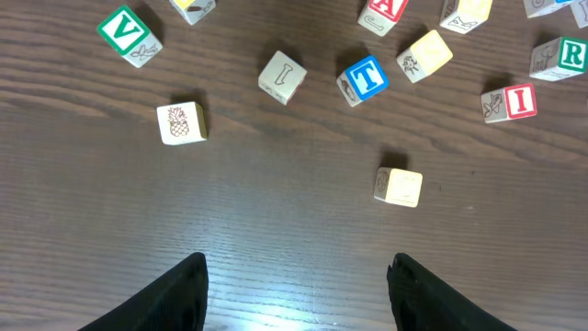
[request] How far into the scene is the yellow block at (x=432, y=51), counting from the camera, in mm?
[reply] 258 mm
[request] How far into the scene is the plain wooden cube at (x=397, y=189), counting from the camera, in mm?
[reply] 258 mm
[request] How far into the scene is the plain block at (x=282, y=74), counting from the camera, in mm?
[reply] 245 mm
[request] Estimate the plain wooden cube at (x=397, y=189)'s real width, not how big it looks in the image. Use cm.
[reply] 3.8 cm
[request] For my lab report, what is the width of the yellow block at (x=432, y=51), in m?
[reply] 0.028 m
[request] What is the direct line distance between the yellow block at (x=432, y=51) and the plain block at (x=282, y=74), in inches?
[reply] 5.2 in
